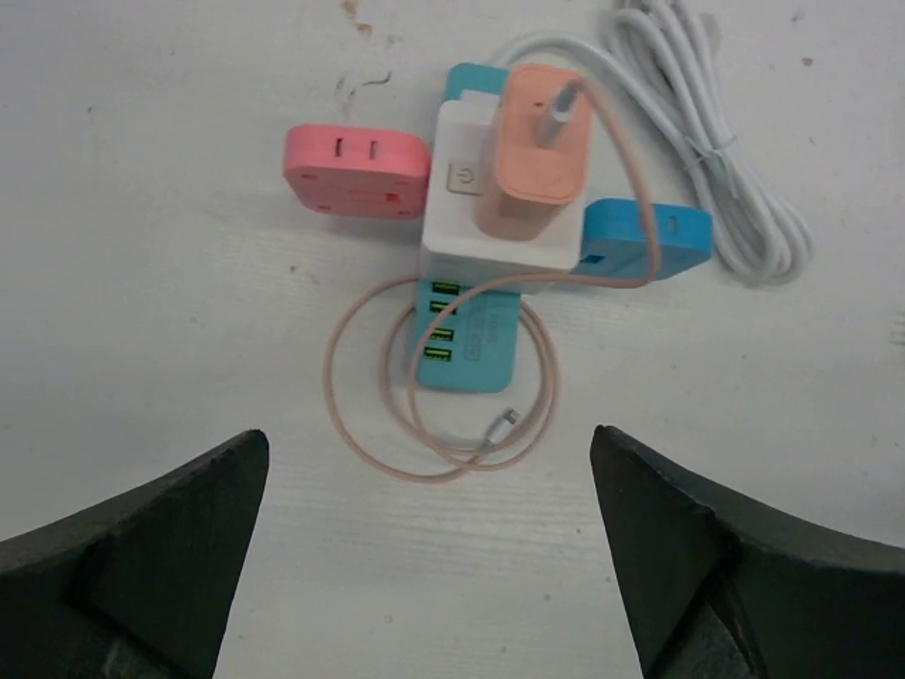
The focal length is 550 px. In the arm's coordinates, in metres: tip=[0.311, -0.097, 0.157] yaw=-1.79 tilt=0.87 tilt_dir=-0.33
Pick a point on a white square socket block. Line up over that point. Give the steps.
White square socket block: at (460, 253)
Going straight down, the gripper lands at: (408, 396)
Error right in the picture ≈ 0.014 m
Error up in the picture ≈ 0.057 m
Picture right, in the arm's axes = (cos(yaw), sin(yaw)) = (cos(-1.79), sin(-1.79)) = (-0.217, -0.976)
Picture up, in the arm's axes = (-sin(yaw), cos(yaw)) = (0.976, -0.217)
Move = error right * picture right + error up * picture up = 0.014 * (-0.217, -0.976) + 0.057 * (0.976, -0.217) = (0.053, -0.026) m
New position = tip + move = (0.311, -0.097) + (0.053, -0.026) = (0.364, -0.123) m
Length of the move = sqrt(0.053^2 + (-0.026)^2) = 0.059 m
Lined up to begin with (within 0.02 m)? 0.059 >= 0.02, so no
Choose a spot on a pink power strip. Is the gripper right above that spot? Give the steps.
Pink power strip: at (344, 170)
Going straight down, the gripper lands at: (408, 396)
Error right in the picture ≈ -0.028 m
Error up in the picture ≈ 0.089 m
Picture right, in the arm's axes = (cos(yaw), sin(yaw)) = (cos(-1.79), sin(-1.79)) = (-0.217, -0.976)
Picture up, in the arm's axes = (-sin(yaw), cos(yaw)) = (0.976, -0.217)
Move = error right * picture right + error up * picture up = -0.028 * (-0.217, -0.976) + 0.089 * (0.976, -0.217) = (0.093, 0.008) m
New position = tip + move = (0.311, -0.097) + (0.093, 0.008) = (0.404, -0.089) m
Length of the move = sqrt(0.093^2 + 0.008^2) = 0.093 m
Lined up (within 0.02 m)? 0.093 >= 0.02, so no
